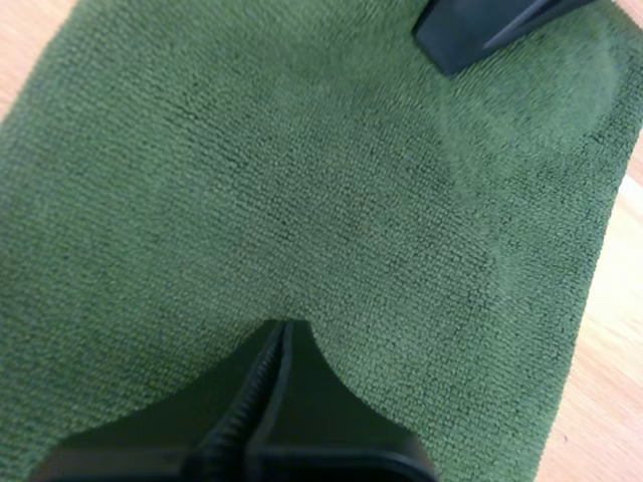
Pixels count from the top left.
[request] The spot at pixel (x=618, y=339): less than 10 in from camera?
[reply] yes
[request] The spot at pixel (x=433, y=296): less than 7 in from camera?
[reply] yes
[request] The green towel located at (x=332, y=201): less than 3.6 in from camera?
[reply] no
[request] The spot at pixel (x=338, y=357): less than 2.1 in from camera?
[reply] no
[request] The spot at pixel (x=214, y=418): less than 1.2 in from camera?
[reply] no
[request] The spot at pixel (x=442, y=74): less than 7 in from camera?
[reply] yes
